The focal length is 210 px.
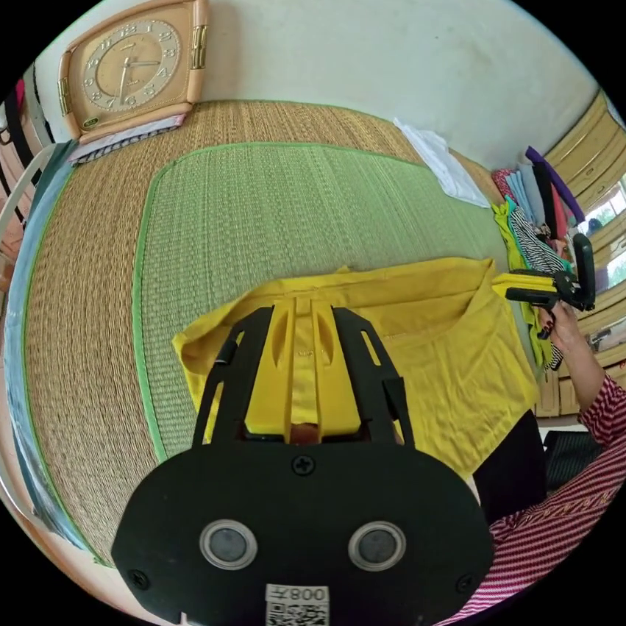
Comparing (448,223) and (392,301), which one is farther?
(448,223)

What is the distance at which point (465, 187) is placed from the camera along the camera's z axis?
24.01 inches

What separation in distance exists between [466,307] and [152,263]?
0.648 m

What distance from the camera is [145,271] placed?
0.852ft

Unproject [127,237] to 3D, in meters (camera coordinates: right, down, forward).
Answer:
(-0.334, -0.136, 0.264)

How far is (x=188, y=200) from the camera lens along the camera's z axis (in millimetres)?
315

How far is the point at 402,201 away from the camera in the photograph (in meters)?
0.476

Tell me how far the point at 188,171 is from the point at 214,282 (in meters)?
0.287

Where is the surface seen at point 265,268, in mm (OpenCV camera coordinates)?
(-77, -72, 320)

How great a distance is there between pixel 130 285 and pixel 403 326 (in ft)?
1.554

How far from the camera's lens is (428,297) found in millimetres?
394

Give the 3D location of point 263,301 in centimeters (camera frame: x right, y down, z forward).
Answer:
(-7.1, -1.7, 29.2)

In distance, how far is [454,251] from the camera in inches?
19.21

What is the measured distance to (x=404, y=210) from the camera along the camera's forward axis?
467 mm

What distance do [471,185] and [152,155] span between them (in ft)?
3.785

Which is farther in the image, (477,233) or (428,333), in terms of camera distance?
(477,233)

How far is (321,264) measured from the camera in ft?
1.152

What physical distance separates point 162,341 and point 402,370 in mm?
382

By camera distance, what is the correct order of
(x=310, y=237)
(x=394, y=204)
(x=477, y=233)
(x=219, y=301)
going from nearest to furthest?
(x=219, y=301) < (x=310, y=237) < (x=394, y=204) < (x=477, y=233)

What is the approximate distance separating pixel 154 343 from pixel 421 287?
1.591 feet

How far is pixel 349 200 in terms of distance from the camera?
0.417 m

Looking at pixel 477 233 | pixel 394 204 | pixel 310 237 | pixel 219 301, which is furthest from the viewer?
pixel 477 233

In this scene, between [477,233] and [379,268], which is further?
[477,233]
